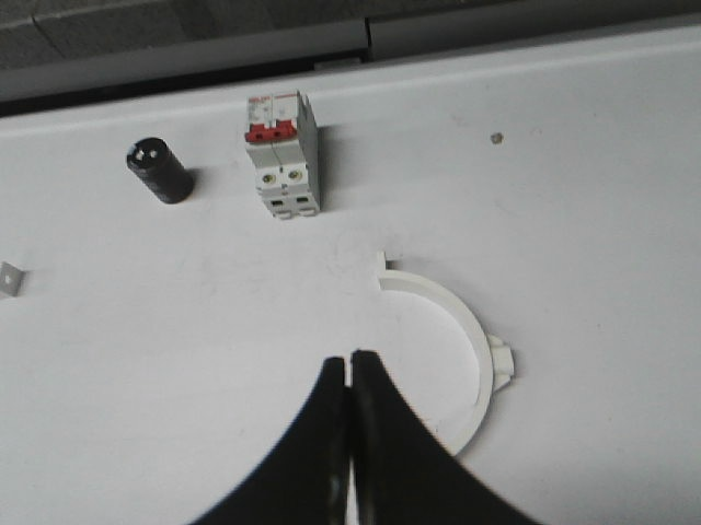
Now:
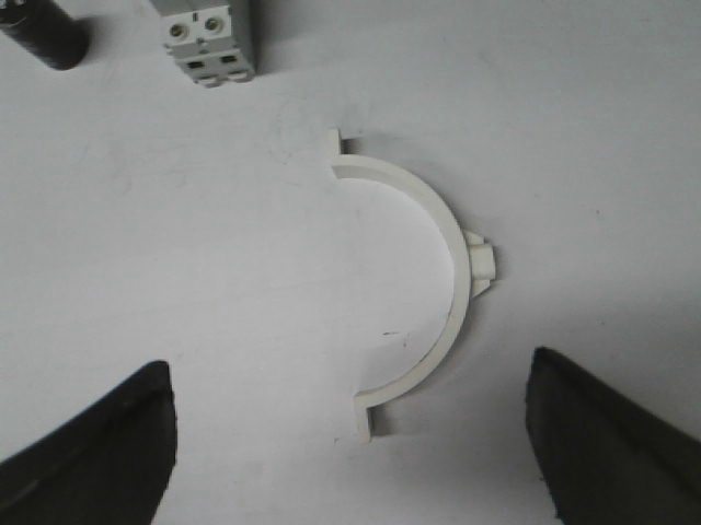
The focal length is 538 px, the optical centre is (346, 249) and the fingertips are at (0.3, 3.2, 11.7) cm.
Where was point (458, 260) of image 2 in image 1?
[482, 359]
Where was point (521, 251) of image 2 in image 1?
[536, 354]
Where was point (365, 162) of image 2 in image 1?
[405, 276]
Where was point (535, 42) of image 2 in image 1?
[539, 193]
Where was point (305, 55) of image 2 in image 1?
[359, 198]
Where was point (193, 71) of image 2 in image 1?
[273, 207]
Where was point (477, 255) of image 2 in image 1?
[498, 354]
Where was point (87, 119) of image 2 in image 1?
[186, 240]
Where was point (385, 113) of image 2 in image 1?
[421, 241]
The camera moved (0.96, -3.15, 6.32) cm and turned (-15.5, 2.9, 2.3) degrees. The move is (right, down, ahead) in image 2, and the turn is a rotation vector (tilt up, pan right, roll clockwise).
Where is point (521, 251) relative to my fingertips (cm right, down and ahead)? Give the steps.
Match in image 1: (536, 354)
Lens distortion: small
With the camera's turn undone = (536, 354) rotated by (15.5, -2.9, -2.3) degrees = (504, 200)
Parallax in y = 200 - 251 = -51 px
Pixels from centre = 200 - 249 = -49 px
Depth = (focal length * move down - pixels from centre * move ahead) / parallax = (538 * (-3.15) - (-49) * 6.32) / (-51) = (-1694.7 - (-309.68)) / (-51) = -1385.02 / (-51) = 27.2 cm
Right of the camera = (x - centre x) * depth / focal length = (521 - 346) * 27.2 / 538 = 8.8 cm
Down from the camera = (y - centre y) * depth / focal length = (251 - 249) * 27.2 / 538 = 0.1 cm
From the fingertips = (right, down, depth) - fingertips = (8.8, 0.1, 27.2) - (0.3, 3.2, 11.7) = (8.5, -3.1, 15.5) cm
If I closed now, would that point be between the fingertips? no
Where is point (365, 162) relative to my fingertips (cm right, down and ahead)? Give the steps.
Match in image 1: (405, 276)
Lens distortion: small
With the camera's turn undone = (405, 276) rotated by (15.5, -2.9, -2.3) degrees = (377, 127)
Parallax in y = 127 - 162 = -35 px
Pixels from centre = 127 - 249 = -122 px
Depth = (focal length * move down - pixels from centre * move ahead) / parallax = (538 * (-3.15) - (-122) * 6.32) / (-35) = (-1694.7 - (-771.04)) / (-35) = -923.66 / (-35) = 26.4 cm
Right of the camera = (x - centre x) * depth / focal length = (365 - 346) * 26.4 / 538 = 0.9 cm
Down from the camera = (y - centre y) * depth / focal length = (162 - 249) * 26.4 / 538 = -4.3 cm
From the fingertips = (right, down, depth) - fingertips = (0.9, -4.3, 26.4) - (0.3, 3.2, 11.7) = (0.6, -7.5, 14.7) cm
If I closed now, would that point be between the fingertips? no
